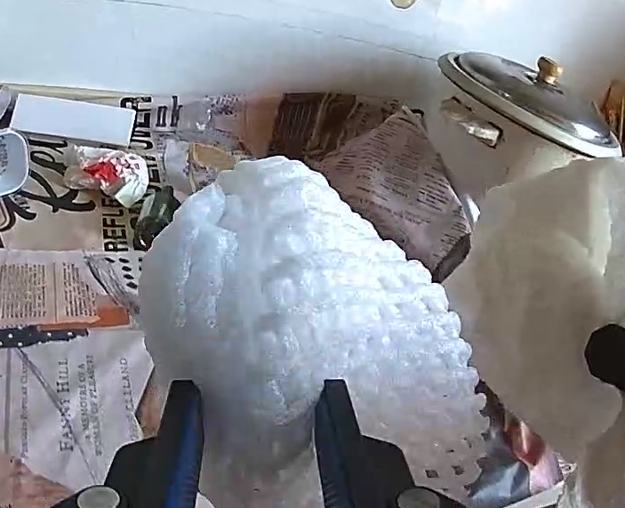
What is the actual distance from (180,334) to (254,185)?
47mm

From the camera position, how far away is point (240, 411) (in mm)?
118

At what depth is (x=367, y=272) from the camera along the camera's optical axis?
143 millimetres

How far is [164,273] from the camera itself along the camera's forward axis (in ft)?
0.45

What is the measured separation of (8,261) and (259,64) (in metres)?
0.43

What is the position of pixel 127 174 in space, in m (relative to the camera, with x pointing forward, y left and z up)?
(0.534, 0.188, 0.082)

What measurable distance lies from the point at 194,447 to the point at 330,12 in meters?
0.69

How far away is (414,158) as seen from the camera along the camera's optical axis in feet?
2.04

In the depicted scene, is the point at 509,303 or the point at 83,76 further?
the point at 83,76

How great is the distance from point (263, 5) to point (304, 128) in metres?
0.18

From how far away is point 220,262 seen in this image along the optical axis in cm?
13.4

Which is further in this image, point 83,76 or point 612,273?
point 83,76

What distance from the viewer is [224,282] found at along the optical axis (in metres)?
0.13

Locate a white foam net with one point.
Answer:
(296, 294)

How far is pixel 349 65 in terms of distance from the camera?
74.5 centimetres

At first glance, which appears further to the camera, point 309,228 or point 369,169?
point 369,169

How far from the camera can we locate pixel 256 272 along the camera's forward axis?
13.1cm

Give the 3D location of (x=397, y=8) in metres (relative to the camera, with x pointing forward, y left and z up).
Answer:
(0.705, -0.125, 0.341)
